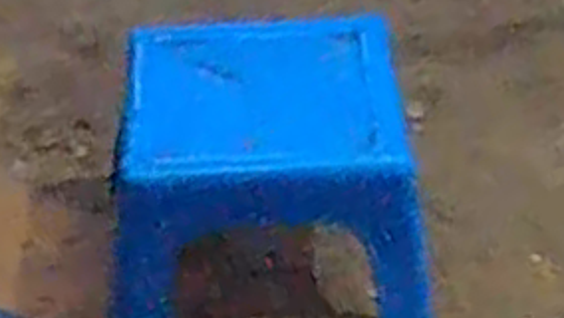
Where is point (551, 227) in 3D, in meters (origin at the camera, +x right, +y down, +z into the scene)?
(0.282, 0.072, 1.263)

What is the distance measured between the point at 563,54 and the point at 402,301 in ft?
1.564

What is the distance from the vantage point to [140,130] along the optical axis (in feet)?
3.527

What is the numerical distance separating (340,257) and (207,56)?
0.748ft

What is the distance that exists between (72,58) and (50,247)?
0.922 ft

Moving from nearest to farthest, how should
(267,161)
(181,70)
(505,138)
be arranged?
(267,161), (181,70), (505,138)

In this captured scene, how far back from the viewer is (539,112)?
135.2 cm

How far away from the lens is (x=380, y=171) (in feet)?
3.315

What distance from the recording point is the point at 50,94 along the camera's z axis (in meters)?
1.310

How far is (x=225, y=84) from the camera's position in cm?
108.7

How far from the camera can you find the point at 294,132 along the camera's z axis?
102.8 centimetres

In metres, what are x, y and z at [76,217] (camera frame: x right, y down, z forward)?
(-0.209, 0.059, 1.193)

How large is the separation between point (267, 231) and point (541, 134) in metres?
0.426

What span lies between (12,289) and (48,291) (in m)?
0.035

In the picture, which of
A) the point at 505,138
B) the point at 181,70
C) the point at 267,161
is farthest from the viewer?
the point at 505,138

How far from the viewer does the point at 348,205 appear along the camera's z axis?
1029 millimetres

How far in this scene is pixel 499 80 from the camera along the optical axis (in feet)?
4.594

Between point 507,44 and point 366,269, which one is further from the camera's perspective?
point 507,44

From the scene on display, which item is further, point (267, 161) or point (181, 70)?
point (181, 70)

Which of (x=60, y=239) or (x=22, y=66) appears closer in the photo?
(x=60, y=239)

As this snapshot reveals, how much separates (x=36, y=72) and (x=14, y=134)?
10.6cm

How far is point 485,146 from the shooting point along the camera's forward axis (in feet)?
4.380

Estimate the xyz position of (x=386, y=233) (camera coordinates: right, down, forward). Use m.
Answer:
(0.091, 0.065, 1.046)
